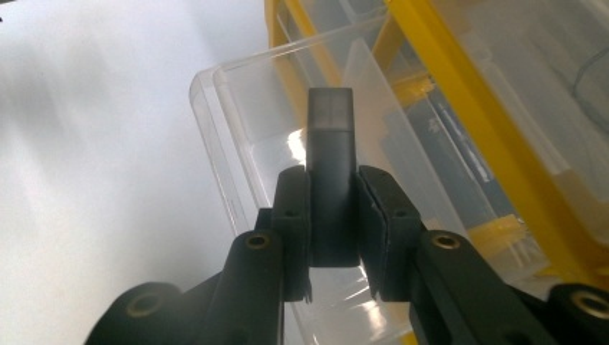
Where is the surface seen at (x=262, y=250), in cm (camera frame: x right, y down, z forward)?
(-0.9, 1.7, 6.8)

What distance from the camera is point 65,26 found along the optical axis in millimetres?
360

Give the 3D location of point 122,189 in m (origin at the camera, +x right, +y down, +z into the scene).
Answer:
(-0.179, 0.017, 0.308)

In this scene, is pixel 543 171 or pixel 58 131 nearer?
pixel 543 171

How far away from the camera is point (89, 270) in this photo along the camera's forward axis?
0.926 ft

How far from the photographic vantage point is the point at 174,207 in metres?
0.30

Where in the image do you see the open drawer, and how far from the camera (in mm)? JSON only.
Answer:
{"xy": [237, 144], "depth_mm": 122}

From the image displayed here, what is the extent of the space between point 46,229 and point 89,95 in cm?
14.4

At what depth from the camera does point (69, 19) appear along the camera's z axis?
1.193 ft

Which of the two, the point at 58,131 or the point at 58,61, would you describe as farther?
the point at 58,61

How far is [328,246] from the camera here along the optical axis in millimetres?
101

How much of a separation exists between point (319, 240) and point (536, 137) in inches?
3.25

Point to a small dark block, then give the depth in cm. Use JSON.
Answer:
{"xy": [331, 173], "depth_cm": 10.8}

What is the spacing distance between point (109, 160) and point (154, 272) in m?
0.12

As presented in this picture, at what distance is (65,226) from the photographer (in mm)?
292

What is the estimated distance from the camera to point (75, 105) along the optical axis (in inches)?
13.03

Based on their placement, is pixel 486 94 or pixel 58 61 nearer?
pixel 486 94

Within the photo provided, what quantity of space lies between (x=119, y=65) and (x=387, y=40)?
1.055 ft

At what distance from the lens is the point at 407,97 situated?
22.7 centimetres
